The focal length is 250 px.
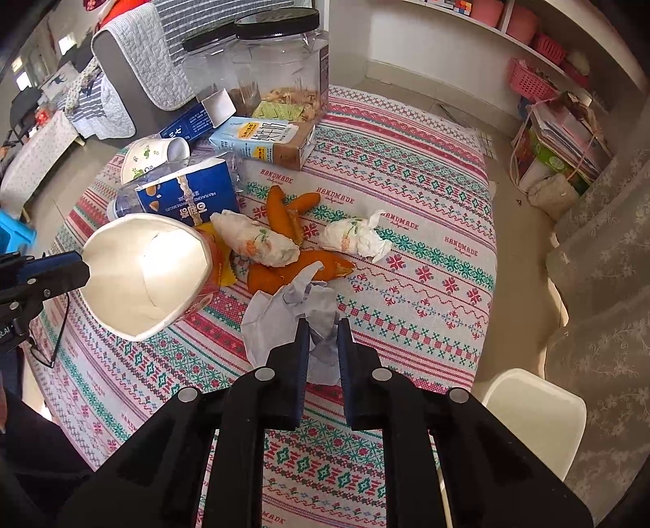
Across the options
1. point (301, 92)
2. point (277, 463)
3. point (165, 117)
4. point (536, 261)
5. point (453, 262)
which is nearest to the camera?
point (277, 463)

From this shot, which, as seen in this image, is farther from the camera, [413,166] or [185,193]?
[413,166]

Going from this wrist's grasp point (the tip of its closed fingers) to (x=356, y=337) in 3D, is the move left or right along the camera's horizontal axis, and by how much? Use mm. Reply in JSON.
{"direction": "right", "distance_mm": 24}

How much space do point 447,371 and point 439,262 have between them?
0.329 feet

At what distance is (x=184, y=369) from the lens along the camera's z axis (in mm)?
179

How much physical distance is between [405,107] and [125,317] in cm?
42.8

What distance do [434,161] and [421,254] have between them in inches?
5.51

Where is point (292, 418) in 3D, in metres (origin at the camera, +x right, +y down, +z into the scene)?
(-0.010, 0.045, 0.063)

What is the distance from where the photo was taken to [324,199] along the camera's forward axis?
25.0 centimetres

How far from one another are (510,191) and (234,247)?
2.699 feet

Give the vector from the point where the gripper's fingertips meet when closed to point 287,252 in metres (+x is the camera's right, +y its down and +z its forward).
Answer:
(-0.029, -0.046, 0.054)

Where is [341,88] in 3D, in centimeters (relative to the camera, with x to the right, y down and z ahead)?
(2.5, -28.5, 32.9)

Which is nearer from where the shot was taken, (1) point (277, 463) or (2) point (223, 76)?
(1) point (277, 463)

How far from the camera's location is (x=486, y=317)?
7.93 inches

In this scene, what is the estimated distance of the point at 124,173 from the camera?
0.733ft

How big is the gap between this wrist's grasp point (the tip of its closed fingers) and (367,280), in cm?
9.4

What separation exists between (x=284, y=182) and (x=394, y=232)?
12.9 cm

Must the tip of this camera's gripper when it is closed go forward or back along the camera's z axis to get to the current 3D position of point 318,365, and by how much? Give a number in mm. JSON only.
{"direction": "forward", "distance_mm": 25}

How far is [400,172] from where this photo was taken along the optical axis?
0.866 feet

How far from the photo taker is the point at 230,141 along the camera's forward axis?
23.9cm

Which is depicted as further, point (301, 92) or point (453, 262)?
point (301, 92)

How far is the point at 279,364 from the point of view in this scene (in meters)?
0.085

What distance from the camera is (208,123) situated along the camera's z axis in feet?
0.758

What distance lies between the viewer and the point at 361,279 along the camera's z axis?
0.702 feet

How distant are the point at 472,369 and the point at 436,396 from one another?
0.152m

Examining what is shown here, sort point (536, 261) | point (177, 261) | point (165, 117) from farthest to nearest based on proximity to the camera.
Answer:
point (536, 261) → point (165, 117) → point (177, 261)

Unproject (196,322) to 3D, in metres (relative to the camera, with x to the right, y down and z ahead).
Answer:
(-0.113, 0.050, 0.196)
